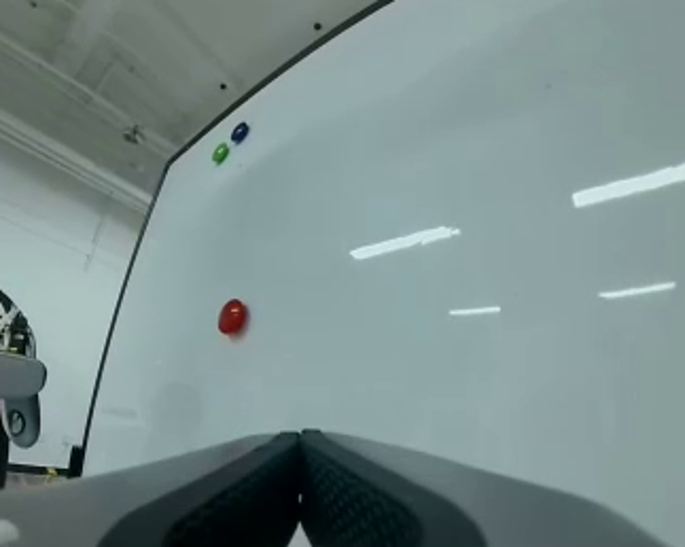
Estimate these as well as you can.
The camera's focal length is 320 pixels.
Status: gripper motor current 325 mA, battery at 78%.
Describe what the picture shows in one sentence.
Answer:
A gripper with dark, textured fingertips is in front of a large glossy whiteboard that has red, green and blue magnets on it and reflects the ceiling lights.
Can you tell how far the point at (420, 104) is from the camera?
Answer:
21 cm
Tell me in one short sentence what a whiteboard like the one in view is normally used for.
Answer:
It is used for writing and drawing with erasable markers.
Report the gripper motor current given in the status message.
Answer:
325 mA
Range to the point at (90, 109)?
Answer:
210 cm
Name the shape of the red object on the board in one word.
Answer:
Round
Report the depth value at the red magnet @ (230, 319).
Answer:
24 cm
